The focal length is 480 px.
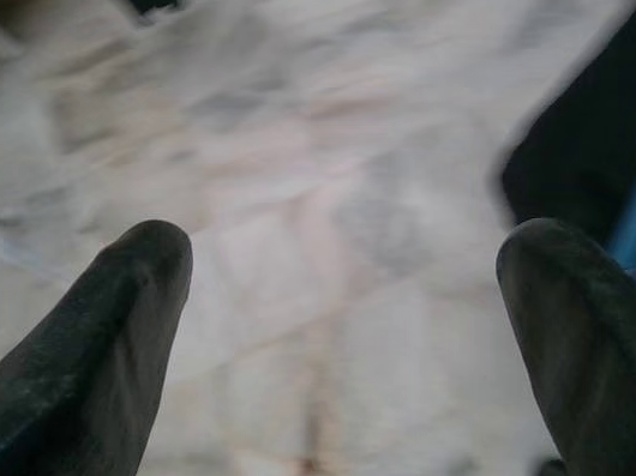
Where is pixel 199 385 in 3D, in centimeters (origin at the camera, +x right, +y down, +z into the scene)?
(-21.5, 26.8, 88.3)

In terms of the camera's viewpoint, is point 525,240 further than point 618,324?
Yes

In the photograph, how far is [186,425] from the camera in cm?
87.0

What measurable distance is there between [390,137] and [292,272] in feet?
1.042

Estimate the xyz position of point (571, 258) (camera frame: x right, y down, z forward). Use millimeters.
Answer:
(43, 3, 82)

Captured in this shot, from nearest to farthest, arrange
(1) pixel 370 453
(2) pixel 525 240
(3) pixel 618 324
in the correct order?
1. (3) pixel 618 324
2. (2) pixel 525 240
3. (1) pixel 370 453

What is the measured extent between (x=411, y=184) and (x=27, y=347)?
858 mm

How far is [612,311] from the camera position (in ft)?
0.226

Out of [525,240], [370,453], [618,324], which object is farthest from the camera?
[370,453]

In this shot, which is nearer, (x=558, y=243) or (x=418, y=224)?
(x=558, y=243)

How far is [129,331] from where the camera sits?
0.069 metres

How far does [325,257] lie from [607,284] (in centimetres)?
81.6

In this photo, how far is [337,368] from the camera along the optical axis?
0.838m

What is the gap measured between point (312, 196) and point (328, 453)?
454 millimetres

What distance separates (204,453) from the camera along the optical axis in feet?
2.783

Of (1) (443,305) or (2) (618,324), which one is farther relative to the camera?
(1) (443,305)

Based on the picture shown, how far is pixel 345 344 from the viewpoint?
0.845 meters

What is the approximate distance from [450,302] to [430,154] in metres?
0.273

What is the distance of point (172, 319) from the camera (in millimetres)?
92

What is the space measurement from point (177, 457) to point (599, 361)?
0.919 meters

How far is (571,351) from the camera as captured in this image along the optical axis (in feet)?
0.249

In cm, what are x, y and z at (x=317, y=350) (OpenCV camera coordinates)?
(-0.2, 19.7, 85.1)

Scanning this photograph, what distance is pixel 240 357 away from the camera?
87.6 cm
